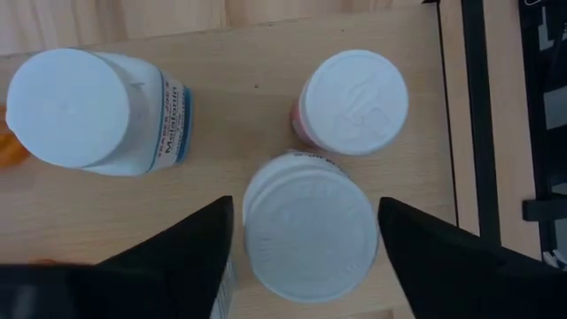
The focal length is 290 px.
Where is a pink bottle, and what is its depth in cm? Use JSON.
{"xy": [355, 101], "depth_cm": 11.3}
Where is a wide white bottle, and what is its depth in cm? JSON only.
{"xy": [309, 225], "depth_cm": 9.3}
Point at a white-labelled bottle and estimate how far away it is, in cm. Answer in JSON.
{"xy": [89, 112], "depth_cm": 10.0}
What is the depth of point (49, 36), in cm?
30.8
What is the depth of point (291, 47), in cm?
18.4
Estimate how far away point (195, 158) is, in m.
0.182
